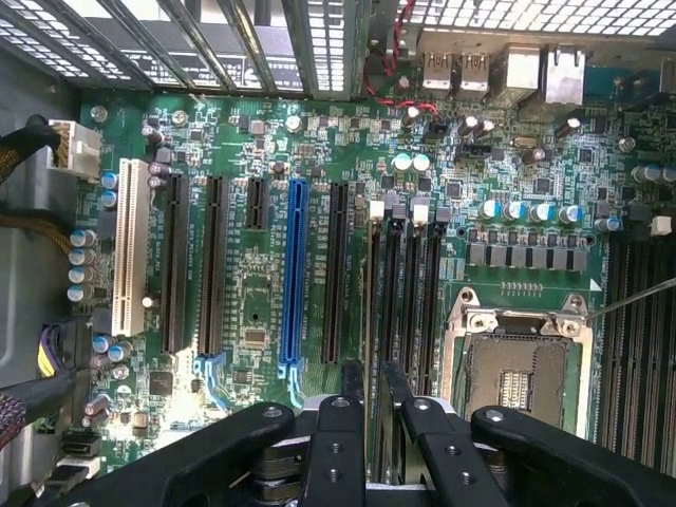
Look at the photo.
Need depth of the spot at pixel (628, 304) from the camera. (Unit: centimeters) Round it.

21 cm.

What depth does the camera see the spot at pixel (488, 292) at, in centimeters? Round it.

21 cm.

Does the camera see the spot at pixel (438, 396) at a greater distance than the spot at pixel (118, 34)?

Yes.

Please determine how far apart the spot at pixel (584, 136) and the spot at pixel (118, 34) are. (Unit: centimeters) Round it.

22 cm.

How far away from the viewer does the spot at pixel (584, 136) sit, in centimeters? Round it.

21 cm.

what is distance of the spot at pixel (419, 285) to the camera
(Unit: centimeters) Round it.

21 cm.

Based on this photo, what's the distance between the spot at pixel (552, 120) and the spot at pixel (488, 292), in centimeters? Round it.

9 cm.

